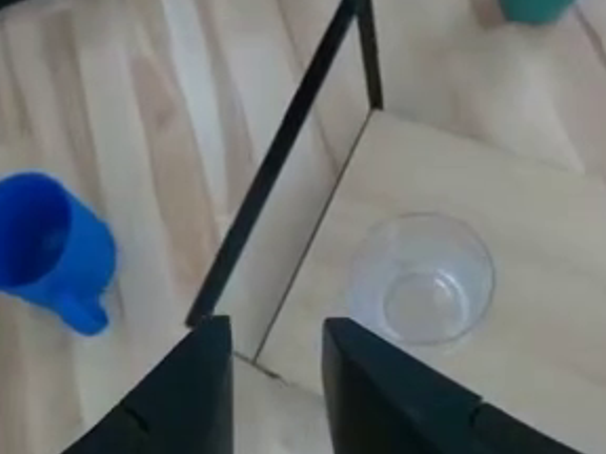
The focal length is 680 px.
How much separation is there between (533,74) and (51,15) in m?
0.43

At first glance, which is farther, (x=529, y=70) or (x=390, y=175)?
(x=529, y=70)

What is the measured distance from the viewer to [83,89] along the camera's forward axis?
59.0 cm

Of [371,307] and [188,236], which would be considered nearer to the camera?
[371,307]

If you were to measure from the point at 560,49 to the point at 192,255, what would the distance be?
31.9 centimetres

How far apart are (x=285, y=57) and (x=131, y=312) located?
0.795 feet

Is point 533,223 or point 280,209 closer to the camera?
point 533,223

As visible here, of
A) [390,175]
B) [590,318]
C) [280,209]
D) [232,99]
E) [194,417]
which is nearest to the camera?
[194,417]

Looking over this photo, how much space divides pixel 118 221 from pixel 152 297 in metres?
0.07

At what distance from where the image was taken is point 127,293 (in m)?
0.52

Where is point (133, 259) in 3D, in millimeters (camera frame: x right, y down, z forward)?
(-134, 25, 529)

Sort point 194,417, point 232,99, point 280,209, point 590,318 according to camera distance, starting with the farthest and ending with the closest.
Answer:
point 232,99 > point 280,209 > point 590,318 > point 194,417

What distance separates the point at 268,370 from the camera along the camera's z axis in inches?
17.51

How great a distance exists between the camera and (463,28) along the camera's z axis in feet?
1.82

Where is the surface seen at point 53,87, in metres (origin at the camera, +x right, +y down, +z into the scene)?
(-0.225, -0.126, 0.596)

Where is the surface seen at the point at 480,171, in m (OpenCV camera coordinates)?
(0.116, -0.037, 0.467)

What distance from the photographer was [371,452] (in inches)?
3.41

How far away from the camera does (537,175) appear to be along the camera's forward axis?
46.1cm

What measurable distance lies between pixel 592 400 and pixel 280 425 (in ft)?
0.64

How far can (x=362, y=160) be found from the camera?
481 mm

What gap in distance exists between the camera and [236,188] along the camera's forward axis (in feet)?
1.76

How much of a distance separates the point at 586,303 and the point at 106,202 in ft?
1.17

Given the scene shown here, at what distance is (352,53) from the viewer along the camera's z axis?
56.0cm
